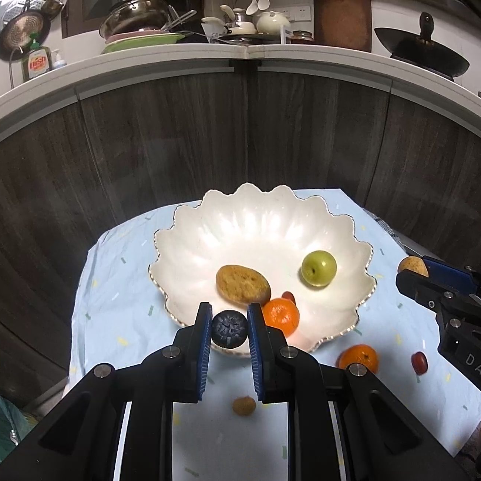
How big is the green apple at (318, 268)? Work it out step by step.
Physical span: about 5.1 cm
Edge pixels: (312, 287), (325, 250)
Span in pixels = sqrt((325 - 312)^2 + (287 - 250)^2) = 39 px
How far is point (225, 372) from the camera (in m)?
0.23
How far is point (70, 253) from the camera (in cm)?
40.5
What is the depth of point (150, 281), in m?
0.32
